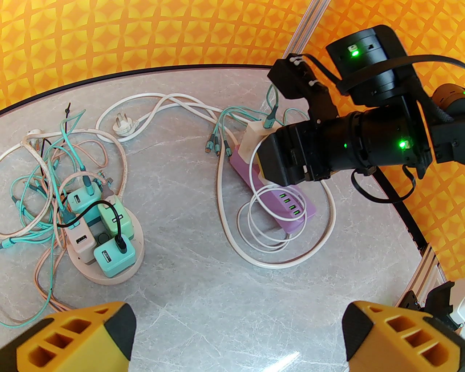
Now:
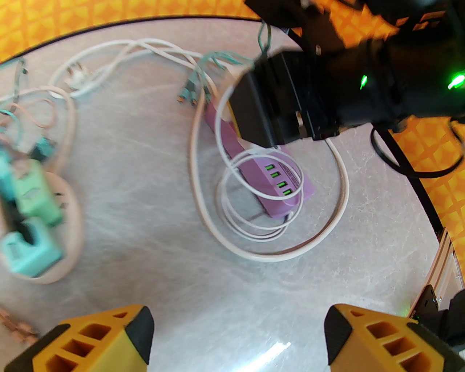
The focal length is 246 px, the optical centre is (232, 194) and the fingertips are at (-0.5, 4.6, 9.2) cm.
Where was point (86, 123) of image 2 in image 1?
[135, 165]
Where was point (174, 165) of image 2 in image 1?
[206, 201]
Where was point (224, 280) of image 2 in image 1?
[244, 281]
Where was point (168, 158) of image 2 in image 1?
[201, 195]
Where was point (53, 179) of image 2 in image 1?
[125, 208]
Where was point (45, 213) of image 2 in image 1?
[127, 231]
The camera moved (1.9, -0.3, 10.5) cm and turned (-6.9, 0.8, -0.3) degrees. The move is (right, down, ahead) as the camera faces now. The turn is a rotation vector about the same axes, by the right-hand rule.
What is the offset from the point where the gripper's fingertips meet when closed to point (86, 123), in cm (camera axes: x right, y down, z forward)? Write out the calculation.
Same point in image 1: (135, 165)
Lens distortion: too large to triangulate
Estimated depth ≈ 23.9 cm
Right of the camera ≈ -17.2 cm
Down from the camera ≈ -8.4 cm
Offset = (right, down, depth) − fingertips = (-17.2, -8.4, 23.9) − (-0.5, 4.6, 9.2) = (-16.7, -13.0, 14.7) cm
Between the fingers? no
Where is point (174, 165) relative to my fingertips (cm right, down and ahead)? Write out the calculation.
Same point in image 1: (206, 201)
Lens distortion: small, but the parallax is too slight for a reliable depth
Estimated depth ≈ 25.2 cm
Right of the camera ≈ -6.1 cm
Down from the camera ≈ -3.1 cm
Offset = (right, down, depth) − fingertips = (-6.1, -3.1, 25.2) − (-0.5, 4.6, 9.2) = (-5.6, -7.7, 16.0) cm
Between the fingers? no
